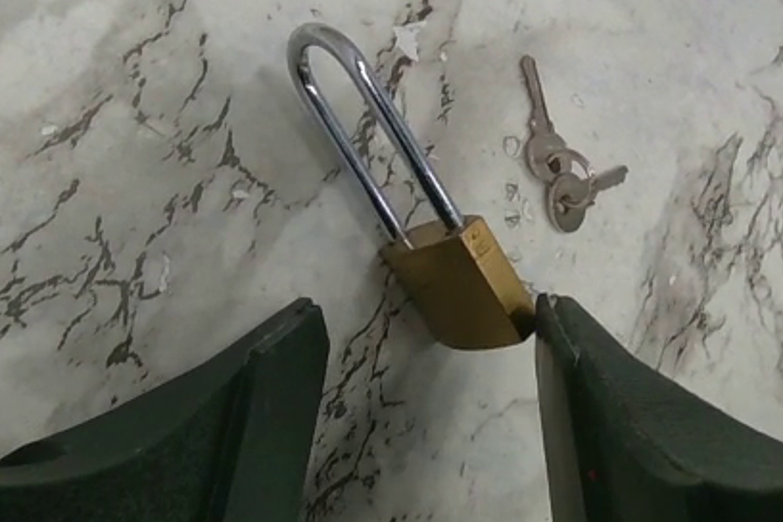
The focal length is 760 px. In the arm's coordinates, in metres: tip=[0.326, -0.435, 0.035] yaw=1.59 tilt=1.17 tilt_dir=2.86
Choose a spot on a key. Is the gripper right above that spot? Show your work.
Key: pixel (569, 194)
Going straight down, the gripper lands at: (383, 318)
Gap right in the image ≈ 0.053 m
Gap up in the image ≈ 0.034 m
Image right, in the arm's axes = (cos(yaw), sin(yaw)) = (cos(1.59), sin(1.59)) = (-0.019, 1.000)
Image up, in the arm's axes = (-sin(yaw), cos(yaw)) = (-1.000, -0.019)
Move = gap right × image right + gap up × image up = 0.053 × (-0.019, 1.000) + 0.034 × (-1.000, -0.019) = (-0.035, 0.052) m
Target = tip + move = (0.326, -0.435) + (-0.035, 0.052) = (0.291, -0.383) m
Distance to move = √((-0.035)² + 0.052²) = 0.063 m
Lined up (within 0.02 m)? 0.063 ≥ 0.02, so no
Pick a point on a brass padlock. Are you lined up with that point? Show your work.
Brass padlock: pixel (450, 265)
Going straight down, the gripper lands at: (383, 318)
Gap right in the image ≈ 0.002 m
Gap up in the image ≈ 0.009 m
Image right, in the arm's axes = (cos(yaw), sin(yaw)) = (cos(1.59), sin(1.59)) = (-0.019, 1.000)
Image up, in the arm's axes = (-sin(yaw), cos(yaw)) = (-1.000, -0.019)
Move = gap right × image right + gap up × image up = 0.002 × (-0.019, 1.000) + 0.009 × (-1.000, -0.019) = (-0.009, 0.002) m
Target = tip + move = (0.326, -0.435) + (-0.009, 0.002) = (0.317, -0.433) m
Distance to move = √((-0.009)² + 0.002²) = 0.009 m
Lined up (within 0.02 m)? 0.009 < 0.02, so yes
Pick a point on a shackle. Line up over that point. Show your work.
Shackle: pixel (313, 35)
Going straight down, the gripper lands at: (383, 318)
Gap right in the image ≈ -0.022 m
Gap up in the image ≈ 0.057 m
Image right, in the arm's axes = (cos(yaw), sin(yaw)) = (cos(1.59), sin(1.59)) = (-0.019, 1.000)
Image up, in the arm's axes = (-sin(yaw), cos(yaw)) = (-1.000, -0.019)
Move = gap right × image right + gap up × image up = -0.022 × (-0.019, 1.000) + 0.057 × (-1.000, -0.019) = (-0.057, -0.023) m
Target = tip + move = (0.326, -0.435) + (-0.057, -0.023) = (0.269, -0.458) m
Distance to move = √((-0.057)² + (-0.023)²) = 0.061 m
Lined up before moving (within 0.02 m)? 0.061 ≥ 0.02, so no
